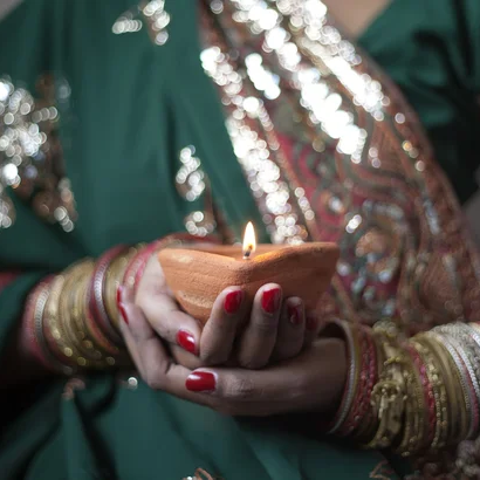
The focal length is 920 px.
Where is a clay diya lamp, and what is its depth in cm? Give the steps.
Pixel: (247, 272)
Opposite edges: (165, 276), (334, 267)
Span in the image = √((334 - 165)² + (276 - 267)²) = 169 px
Actual span ≈ 8.0 cm
Distance = focal length × actual span / span in the image = 920 × 8.0 / 169 = 43.6 cm
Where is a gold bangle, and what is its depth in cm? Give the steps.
Pixel: (388, 389)
Opposite edges: (386, 447), (390, 322)
Span in the image = √((390 - 386)² + (447 - 322)²) = 125 px
Actual span ≈ 6.8 cm
Distance = focal length × actual span / span in the image = 920 × 6.8 / 125 = 50.0 cm
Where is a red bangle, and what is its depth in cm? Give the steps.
Pixel: (369, 386)
Opposite edges: (365, 437), (369, 329)
Span in the image = √((369 - 365)² + (437 - 329)²) = 108 px
Actual span ≈ 5.9 cm
Distance = focal length × actual span / span in the image = 920 × 5.9 / 108 = 50.3 cm
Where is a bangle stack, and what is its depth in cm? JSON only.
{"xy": [431, 386], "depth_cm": 50.4}
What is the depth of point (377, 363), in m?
0.504
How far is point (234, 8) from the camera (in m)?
0.668
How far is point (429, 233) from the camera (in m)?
0.616
